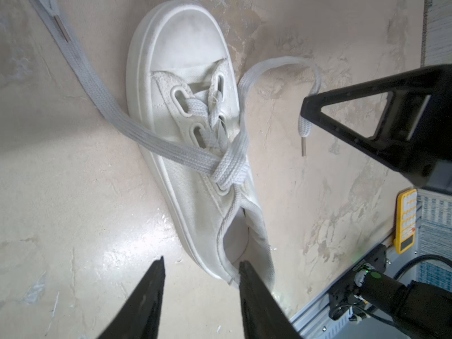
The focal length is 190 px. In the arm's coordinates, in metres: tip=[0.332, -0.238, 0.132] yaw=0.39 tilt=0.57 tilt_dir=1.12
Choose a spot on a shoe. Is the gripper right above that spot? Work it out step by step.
Shoe: at (181, 85)
Going straight down, the gripper lands at: (151, 204)
Offset right in the image ≈ 0.014 m
Offset up in the image ≈ 0.101 m
Image right, in the arm's axes = (cos(yaw), sin(yaw)) = (cos(0.39), sin(0.39)) = (0.925, 0.380)
Image up, in the arm's axes = (-sin(yaw), cos(yaw)) = (-0.380, 0.925)
Move = offset right * image right + offset up * image up = 0.014 * (0.925, 0.380) + 0.101 * (-0.380, 0.925) = (-0.025, 0.099) m
New position = tip + move = (0.332, -0.238) + (-0.025, 0.099) = (0.307, -0.139) m
Length of the move = sqrt((-0.025)^2 + 0.099^2) = 0.102 m
Lined up (within 0.02 m)? 0.102 >= 0.02, so no
